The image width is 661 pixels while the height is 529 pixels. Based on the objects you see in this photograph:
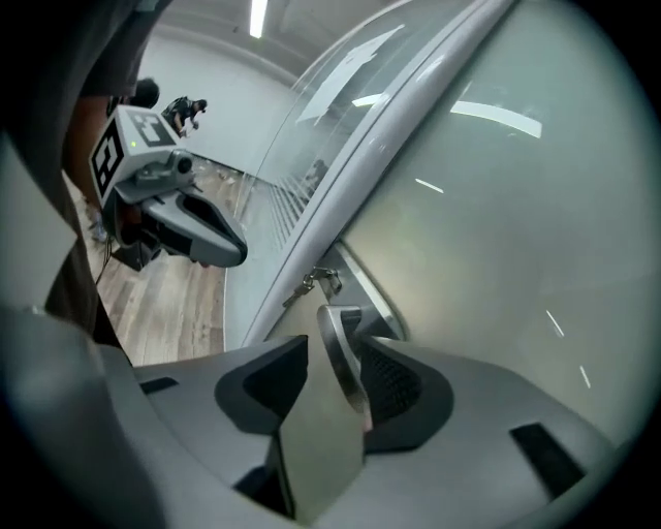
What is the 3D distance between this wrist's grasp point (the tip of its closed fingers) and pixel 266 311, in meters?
0.288

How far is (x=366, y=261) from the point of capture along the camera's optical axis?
0.216 meters

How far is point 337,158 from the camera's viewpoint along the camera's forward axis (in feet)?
0.754

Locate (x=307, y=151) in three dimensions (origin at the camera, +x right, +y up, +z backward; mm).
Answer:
(-71, 342, -431)

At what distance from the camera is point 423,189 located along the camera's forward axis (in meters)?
0.167

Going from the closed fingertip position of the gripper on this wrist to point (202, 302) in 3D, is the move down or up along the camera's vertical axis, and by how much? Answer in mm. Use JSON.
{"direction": "down", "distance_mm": 267}

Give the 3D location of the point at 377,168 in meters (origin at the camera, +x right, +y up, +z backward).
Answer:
(0.069, 0.131, -0.201)

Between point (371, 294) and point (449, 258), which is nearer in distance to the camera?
point (449, 258)

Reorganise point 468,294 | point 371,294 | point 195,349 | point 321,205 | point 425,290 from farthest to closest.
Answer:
point 195,349, point 321,205, point 371,294, point 425,290, point 468,294

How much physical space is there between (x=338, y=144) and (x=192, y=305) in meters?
1.316

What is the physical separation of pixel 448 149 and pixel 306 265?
0.921ft

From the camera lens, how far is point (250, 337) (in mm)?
413

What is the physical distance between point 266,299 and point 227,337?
2.730 feet

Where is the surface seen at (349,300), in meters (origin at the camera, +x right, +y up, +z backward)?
(0.028, -0.056, -0.210)

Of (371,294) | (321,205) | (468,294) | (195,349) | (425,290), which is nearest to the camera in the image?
(468,294)

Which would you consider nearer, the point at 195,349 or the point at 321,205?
the point at 321,205

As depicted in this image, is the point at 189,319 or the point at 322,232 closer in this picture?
the point at 322,232

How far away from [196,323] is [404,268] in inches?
50.25

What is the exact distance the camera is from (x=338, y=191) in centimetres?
22.1

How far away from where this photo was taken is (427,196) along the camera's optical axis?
164 mm

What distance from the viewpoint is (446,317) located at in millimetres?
128

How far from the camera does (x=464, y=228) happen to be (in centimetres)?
12.8

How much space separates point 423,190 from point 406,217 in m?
0.041

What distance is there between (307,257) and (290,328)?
17.2 centimetres

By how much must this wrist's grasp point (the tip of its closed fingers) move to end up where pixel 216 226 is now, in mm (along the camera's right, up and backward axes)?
(-117, 89, -40)

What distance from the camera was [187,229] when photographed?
11.2 cm

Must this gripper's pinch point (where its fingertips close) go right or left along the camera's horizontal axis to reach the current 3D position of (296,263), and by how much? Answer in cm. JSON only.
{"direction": "left", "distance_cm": 5.3}
